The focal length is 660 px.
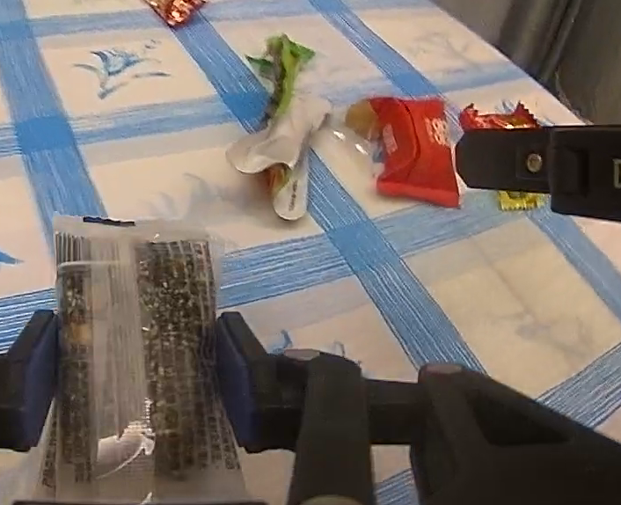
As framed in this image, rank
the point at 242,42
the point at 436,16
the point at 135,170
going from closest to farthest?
the point at 135,170
the point at 242,42
the point at 436,16

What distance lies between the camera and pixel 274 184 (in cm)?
29.8

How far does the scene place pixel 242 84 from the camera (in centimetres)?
36.6

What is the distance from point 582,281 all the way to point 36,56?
0.321 m

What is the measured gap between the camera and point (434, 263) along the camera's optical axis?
296 millimetres

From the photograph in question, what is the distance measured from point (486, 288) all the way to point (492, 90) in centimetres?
18.8

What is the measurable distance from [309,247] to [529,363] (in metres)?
0.109

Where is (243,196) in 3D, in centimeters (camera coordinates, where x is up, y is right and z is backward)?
(2.6, -3.1, -29.9)

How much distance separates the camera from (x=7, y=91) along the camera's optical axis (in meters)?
0.313

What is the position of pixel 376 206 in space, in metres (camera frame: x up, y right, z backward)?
(0.022, 0.032, -0.316)

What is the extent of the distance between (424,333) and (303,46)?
0.228 m

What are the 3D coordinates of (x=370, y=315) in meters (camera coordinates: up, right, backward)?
(-0.025, 0.025, -0.266)

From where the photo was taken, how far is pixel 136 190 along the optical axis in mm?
285

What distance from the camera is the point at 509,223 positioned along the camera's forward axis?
1.081 ft

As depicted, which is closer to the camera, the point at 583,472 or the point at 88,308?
the point at 583,472

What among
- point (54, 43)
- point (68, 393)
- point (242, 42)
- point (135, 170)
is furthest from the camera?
point (242, 42)

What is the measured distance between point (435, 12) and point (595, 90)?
0.920 metres

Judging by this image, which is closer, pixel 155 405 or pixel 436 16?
pixel 155 405

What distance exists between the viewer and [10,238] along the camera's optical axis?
0.806 feet

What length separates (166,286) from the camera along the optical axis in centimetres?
15.7

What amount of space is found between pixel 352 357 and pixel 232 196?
9.6 centimetres

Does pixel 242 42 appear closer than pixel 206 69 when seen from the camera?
No

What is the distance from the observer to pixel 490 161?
0.637 feet
